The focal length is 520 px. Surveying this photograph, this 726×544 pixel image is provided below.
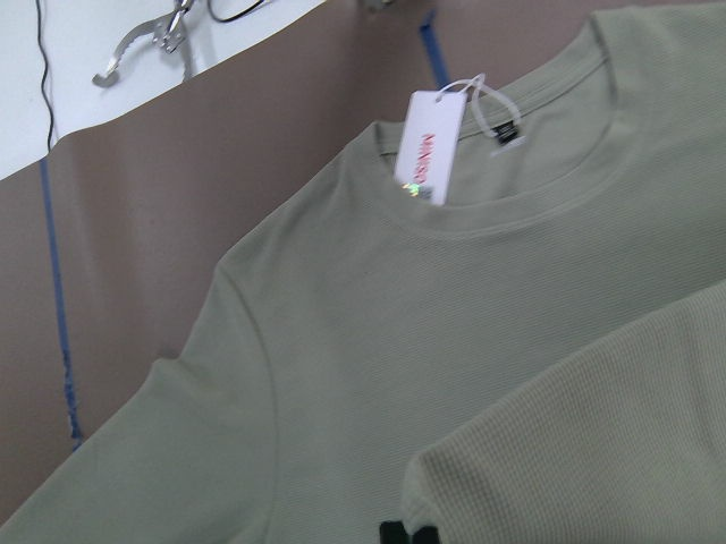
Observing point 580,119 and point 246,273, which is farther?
point 246,273

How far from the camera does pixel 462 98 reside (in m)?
0.374

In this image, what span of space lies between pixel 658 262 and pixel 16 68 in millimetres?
829

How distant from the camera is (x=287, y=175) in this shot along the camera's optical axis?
1.376ft

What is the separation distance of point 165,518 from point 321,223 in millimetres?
264

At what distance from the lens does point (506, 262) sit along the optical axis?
1.134 ft

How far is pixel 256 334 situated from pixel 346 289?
3.26 inches

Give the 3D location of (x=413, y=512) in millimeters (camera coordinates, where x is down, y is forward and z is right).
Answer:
(75, 162, 15)

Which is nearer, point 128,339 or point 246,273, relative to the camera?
point 246,273

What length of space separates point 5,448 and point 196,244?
27.7 cm

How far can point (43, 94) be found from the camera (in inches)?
27.50

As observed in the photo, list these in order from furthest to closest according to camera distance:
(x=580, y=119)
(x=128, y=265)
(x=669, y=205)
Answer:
(x=128, y=265)
(x=580, y=119)
(x=669, y=205)

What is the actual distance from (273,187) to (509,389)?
0.774ft

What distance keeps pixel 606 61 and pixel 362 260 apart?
0.688 feet

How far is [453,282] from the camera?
1.169 ft

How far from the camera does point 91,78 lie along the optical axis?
0.668 metres

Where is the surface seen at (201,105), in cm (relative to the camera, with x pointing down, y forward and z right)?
(-14.5, 46.2, -14.4)

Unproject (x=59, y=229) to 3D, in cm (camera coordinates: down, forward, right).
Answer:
(-3.9, 50.5, -29.4)

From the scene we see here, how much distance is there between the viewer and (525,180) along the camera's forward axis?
0.351 meters

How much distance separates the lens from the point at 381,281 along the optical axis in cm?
37.6

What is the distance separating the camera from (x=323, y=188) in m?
0.406

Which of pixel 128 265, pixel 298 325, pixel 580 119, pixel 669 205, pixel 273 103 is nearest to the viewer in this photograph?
pixel 669 205

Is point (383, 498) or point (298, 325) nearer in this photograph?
point (383, 498)
